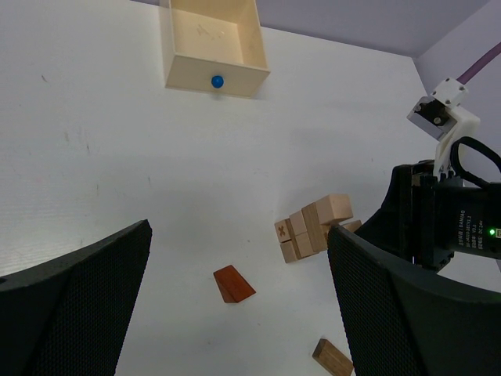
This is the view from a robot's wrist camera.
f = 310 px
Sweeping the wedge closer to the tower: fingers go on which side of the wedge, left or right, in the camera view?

Left.

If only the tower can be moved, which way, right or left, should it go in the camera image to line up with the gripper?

Left.

